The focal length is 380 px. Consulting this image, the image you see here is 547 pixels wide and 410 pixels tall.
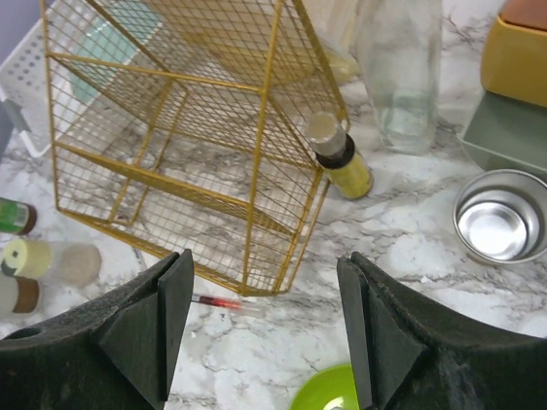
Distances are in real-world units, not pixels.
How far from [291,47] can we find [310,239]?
0.697ft

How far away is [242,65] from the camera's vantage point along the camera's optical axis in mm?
418

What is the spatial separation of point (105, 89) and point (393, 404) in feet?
1.53

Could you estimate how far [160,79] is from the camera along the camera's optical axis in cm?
51.7

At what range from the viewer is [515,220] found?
1.203 feet

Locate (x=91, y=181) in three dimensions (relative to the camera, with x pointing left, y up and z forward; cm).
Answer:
(28.3, 3.7, 59.5)

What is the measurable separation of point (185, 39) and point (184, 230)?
234 mm

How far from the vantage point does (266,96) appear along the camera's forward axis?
27.7 cm

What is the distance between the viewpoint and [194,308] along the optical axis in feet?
1.56

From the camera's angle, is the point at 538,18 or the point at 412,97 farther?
the point at 412,97

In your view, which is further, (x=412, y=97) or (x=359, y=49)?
(x=412, y=97)

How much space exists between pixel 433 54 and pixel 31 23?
0.79 metres

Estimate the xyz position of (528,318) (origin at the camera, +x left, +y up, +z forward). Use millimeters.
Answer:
(-238, -106, 344)

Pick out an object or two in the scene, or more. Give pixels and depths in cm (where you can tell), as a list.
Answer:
- steel cup (505, 217): 37.0 cm
- small yellow bottle (343, 159): 33.4 cm
- gold wire rack (191, 120)
- red pen (224, 304): 45.4 cm

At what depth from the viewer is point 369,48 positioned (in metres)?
0.27

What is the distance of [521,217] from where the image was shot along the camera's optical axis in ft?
1.19

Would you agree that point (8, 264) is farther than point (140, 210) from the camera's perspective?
No

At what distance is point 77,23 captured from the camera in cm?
63.1
